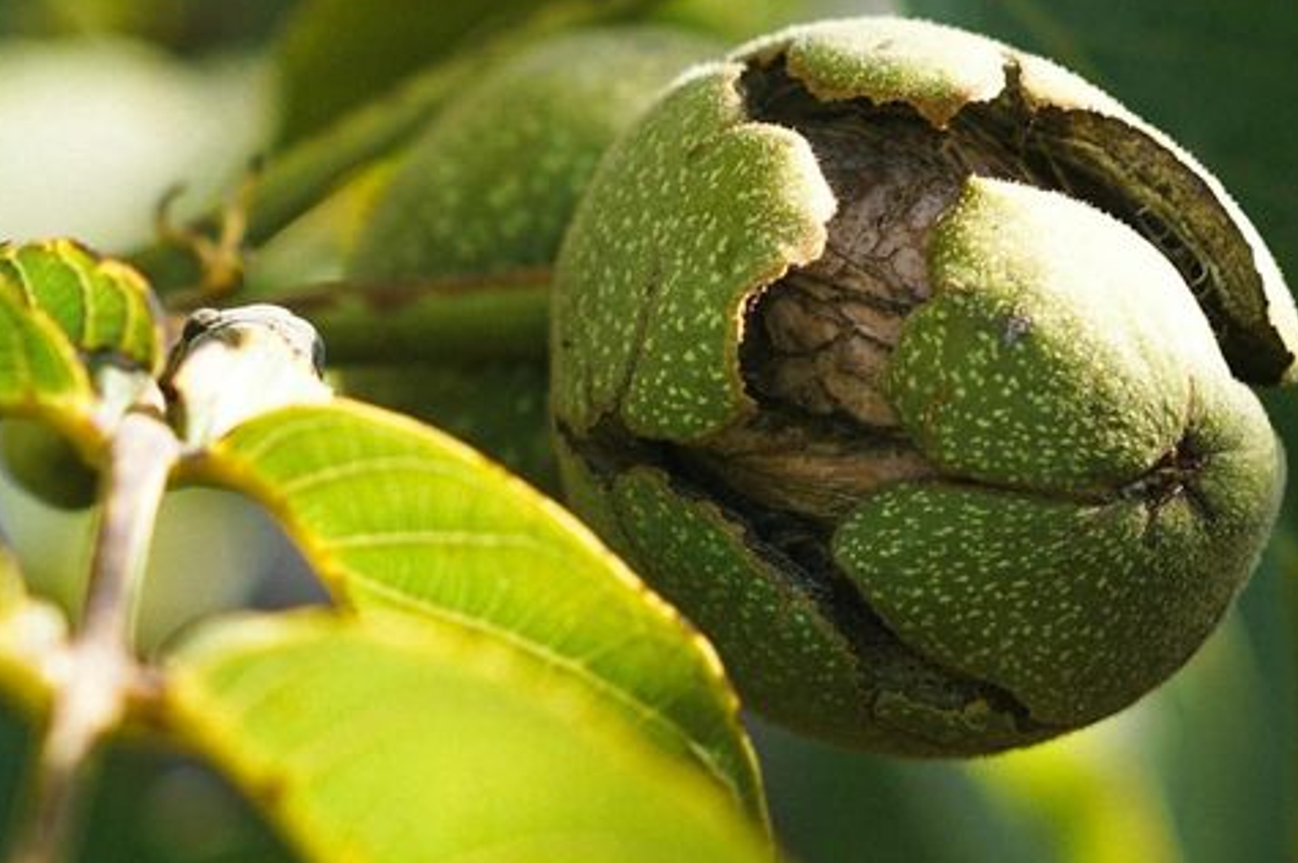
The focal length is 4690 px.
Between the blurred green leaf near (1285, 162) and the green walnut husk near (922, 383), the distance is six centimetres.
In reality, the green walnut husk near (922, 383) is five centimetres wide.
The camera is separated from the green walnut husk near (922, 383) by twenty-nine centimetres.
